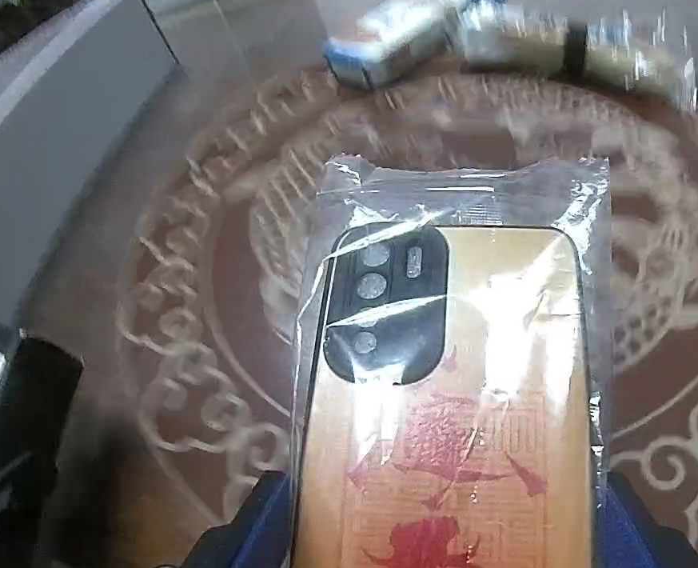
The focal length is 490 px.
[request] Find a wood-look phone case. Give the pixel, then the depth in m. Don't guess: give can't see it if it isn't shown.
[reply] (444, 482), 0.11 meters
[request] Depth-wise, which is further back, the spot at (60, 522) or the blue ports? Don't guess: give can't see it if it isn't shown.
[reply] can't see it
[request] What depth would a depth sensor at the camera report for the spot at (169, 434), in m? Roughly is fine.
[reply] 0.19
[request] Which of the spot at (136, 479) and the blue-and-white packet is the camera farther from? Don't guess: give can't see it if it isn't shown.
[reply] blue-and-white packet
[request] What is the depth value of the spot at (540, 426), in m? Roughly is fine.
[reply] 0.11
